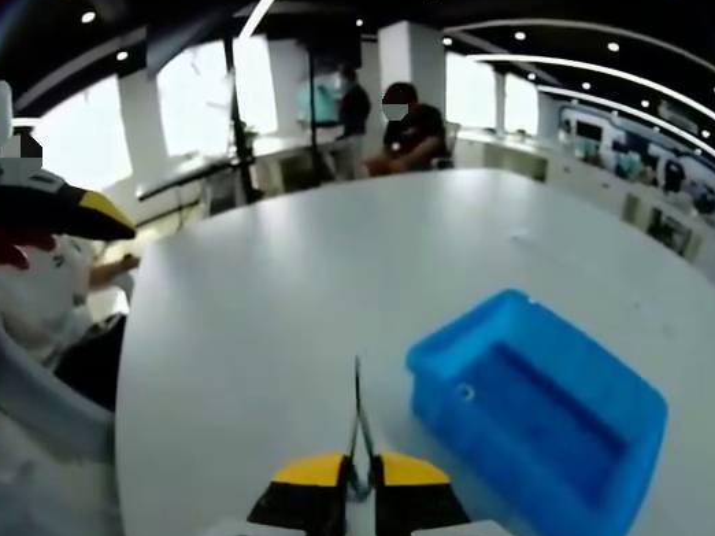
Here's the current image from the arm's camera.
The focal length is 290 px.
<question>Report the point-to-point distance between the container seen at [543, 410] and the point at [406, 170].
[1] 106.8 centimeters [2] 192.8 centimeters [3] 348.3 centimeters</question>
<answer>2</answer>
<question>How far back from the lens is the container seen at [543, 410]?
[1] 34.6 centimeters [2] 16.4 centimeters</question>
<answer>2</answer>
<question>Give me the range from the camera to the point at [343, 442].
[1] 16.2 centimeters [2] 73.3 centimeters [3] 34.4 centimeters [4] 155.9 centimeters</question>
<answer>1</answer>
